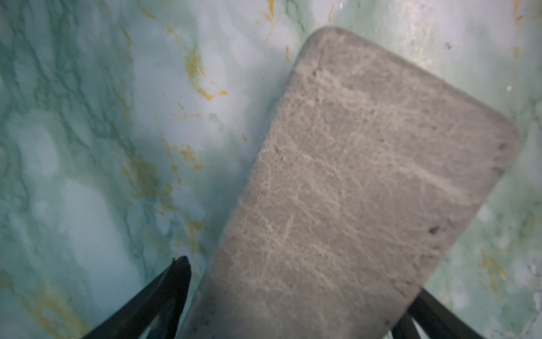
What distance is the point at <231, 148> from the camera at?
Answer: 9.2cm, roughly.
Looking at this photo, is the point at <465, 50> or the point at <143, 180> farther from where the picture was taken?
Answer: The point at <143, 180> is more distant.
Let me know the depth of the point at <301, 276>.
Answer: Looks like 6.0cm.
please estimate depth for the point at <243, 63>
Answer: Maybe 8.4cm.
What's the camera's distance to the point at <320, 25>?
Answer: Around 7.9cm.
Please report the distance between the lens and the point at <336, 23>.
Answer: Looks like 7.9cm.
Straight-line distance, the point at <465, 50> to the point at <231, 148>?
Answer: The distance is about 10.5cm.
